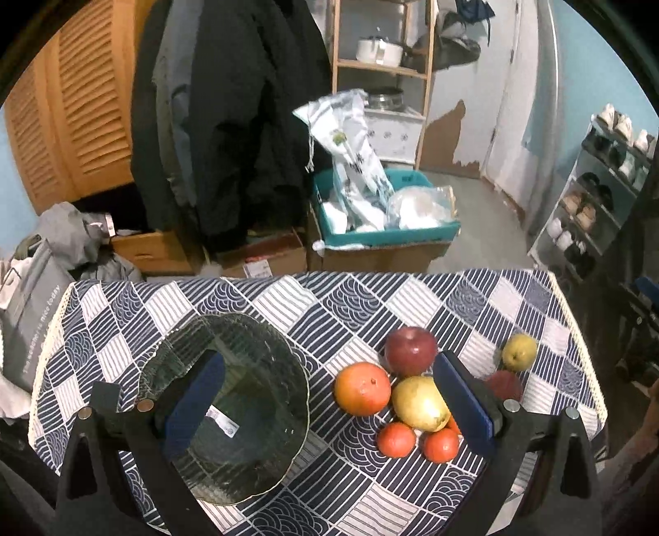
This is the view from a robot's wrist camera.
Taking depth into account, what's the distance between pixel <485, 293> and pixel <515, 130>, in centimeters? Straight line: 163.0 centimeters.
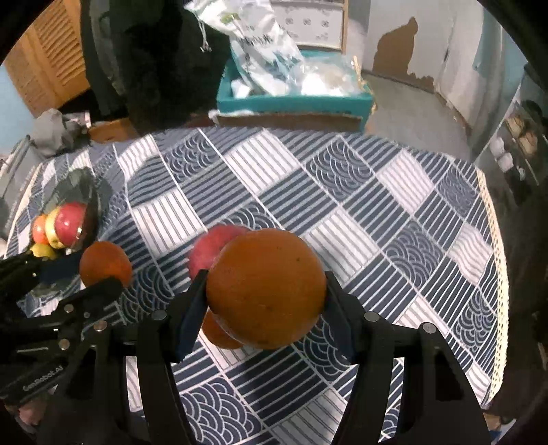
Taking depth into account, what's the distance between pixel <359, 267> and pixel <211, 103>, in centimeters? Straight line: 70.8 centimeters.
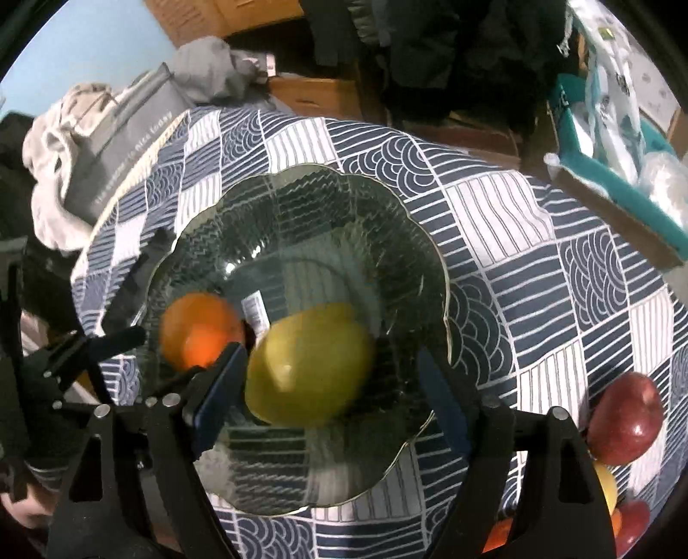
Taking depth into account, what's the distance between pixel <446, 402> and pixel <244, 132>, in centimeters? Straight line: 34.6 centimeters.
